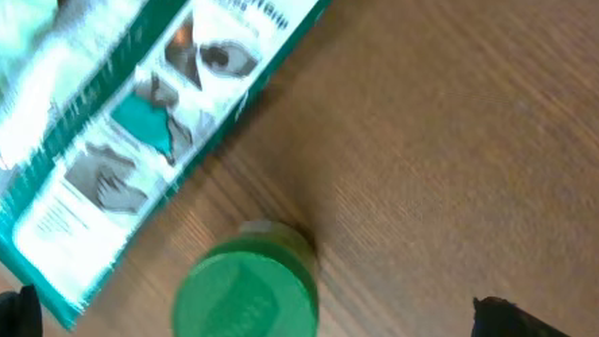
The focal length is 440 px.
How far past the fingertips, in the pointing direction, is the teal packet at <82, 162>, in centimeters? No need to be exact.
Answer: ~17 cm.
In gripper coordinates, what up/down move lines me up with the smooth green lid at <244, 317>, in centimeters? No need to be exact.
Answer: Down by 7 cm.
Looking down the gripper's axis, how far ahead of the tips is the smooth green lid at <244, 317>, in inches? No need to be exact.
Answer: ~3 in.
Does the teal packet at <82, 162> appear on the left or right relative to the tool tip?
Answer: Left.
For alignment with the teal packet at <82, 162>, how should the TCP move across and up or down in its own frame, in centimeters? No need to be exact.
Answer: Left by 10 cm, down by 4 cm.
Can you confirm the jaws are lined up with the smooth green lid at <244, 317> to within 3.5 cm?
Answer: No.
